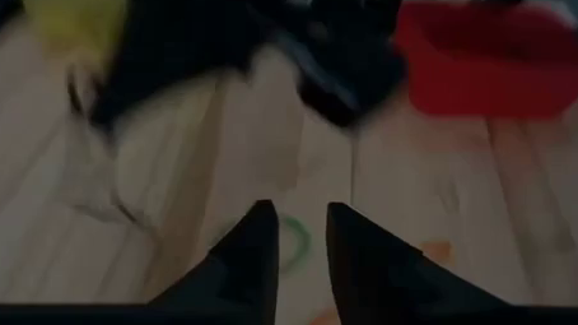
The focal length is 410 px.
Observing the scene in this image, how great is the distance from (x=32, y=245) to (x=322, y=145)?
241 mm

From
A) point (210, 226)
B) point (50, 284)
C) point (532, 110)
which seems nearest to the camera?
point (50, 284)

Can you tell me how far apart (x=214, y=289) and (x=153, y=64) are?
13.3 centimetres

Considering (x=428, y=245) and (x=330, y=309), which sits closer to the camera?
(x=330, y=309)

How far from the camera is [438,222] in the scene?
1.109 ft

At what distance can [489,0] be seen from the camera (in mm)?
471

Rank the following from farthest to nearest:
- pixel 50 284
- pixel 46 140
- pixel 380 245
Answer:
pixel 46 140 → pixel 50 284 → pixel 380 245

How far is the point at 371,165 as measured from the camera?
1.208 ft

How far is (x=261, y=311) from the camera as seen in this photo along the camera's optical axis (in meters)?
0.07

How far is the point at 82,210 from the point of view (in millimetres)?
297

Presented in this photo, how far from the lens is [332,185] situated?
34.8 centimetres

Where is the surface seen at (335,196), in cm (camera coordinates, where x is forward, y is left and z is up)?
(34.0, -3.7, -2.8)

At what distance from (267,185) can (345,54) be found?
0.19m

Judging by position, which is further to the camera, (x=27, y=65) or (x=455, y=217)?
(x=27, y=65)

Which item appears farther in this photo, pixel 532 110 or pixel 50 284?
pixel 532 110

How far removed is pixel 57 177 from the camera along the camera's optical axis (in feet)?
1.03

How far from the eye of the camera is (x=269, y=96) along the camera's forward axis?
0.41 metres

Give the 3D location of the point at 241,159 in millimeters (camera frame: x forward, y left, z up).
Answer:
(352, 41, 2)

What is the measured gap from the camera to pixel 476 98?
414 mm

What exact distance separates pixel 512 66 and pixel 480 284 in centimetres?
20.5

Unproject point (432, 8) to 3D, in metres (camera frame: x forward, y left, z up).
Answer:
(0.445, -0.153, 0.166)

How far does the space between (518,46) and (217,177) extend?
1.239 feet

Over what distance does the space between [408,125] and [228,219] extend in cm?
20.7
